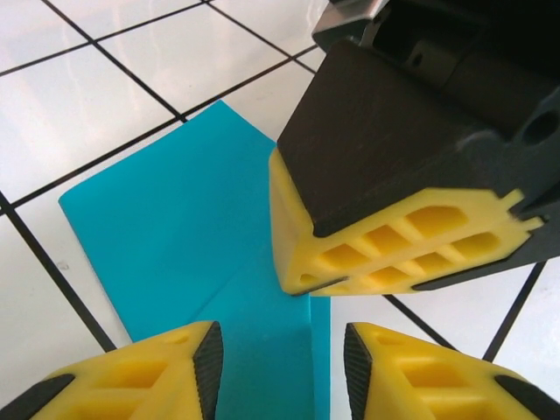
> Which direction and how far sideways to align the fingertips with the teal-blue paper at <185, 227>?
4.7 centimeters to the left to line up with the teal-blue paper at <185, 227>.
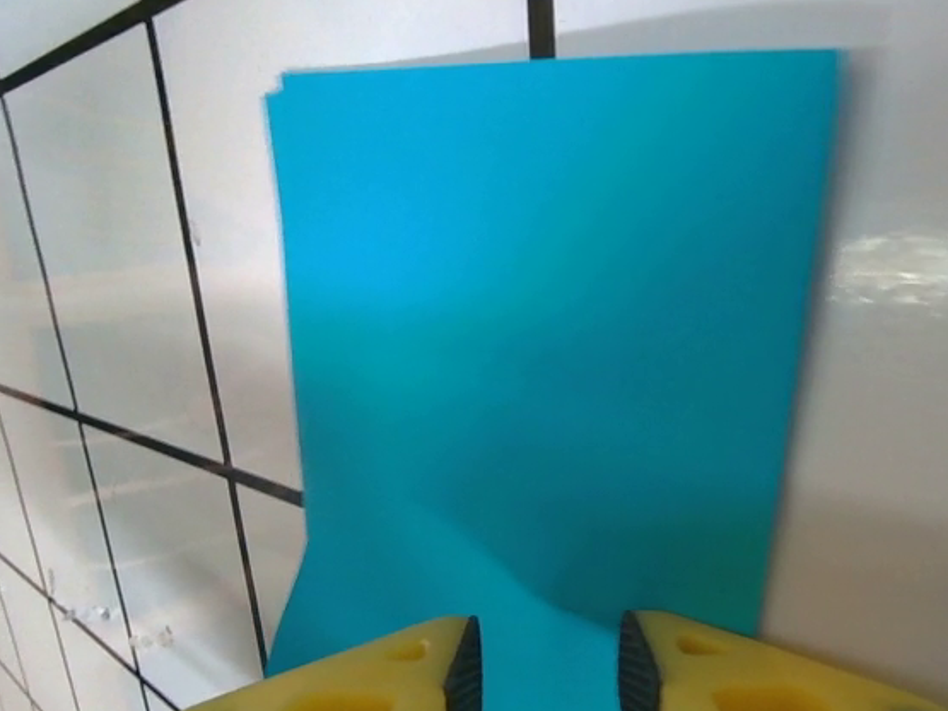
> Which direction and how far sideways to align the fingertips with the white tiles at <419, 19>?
1.8 centimeters to the left to line up with the white tiles at <419, 19>.
